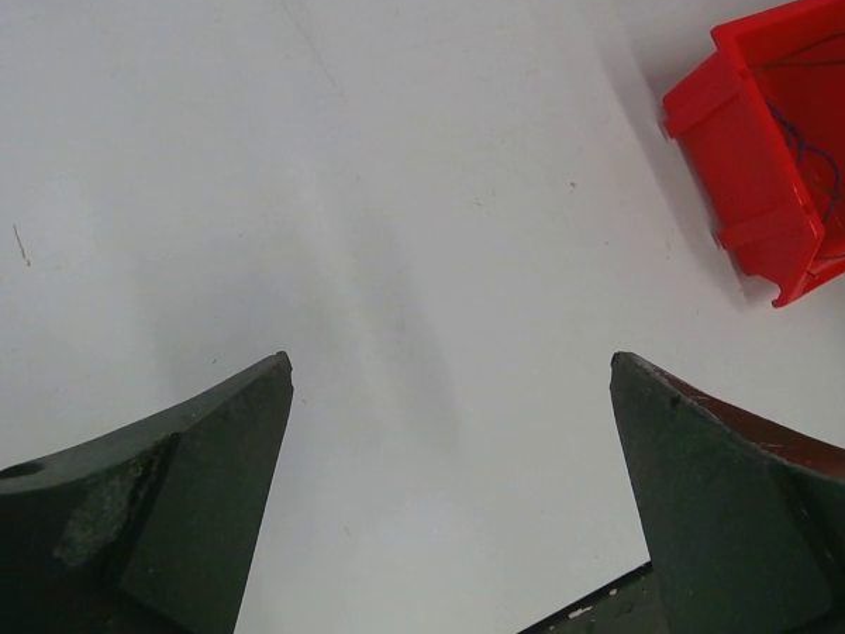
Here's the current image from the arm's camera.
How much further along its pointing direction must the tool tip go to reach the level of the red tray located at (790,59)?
It's 0.310 m.
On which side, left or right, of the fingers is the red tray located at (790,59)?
The answer is right.
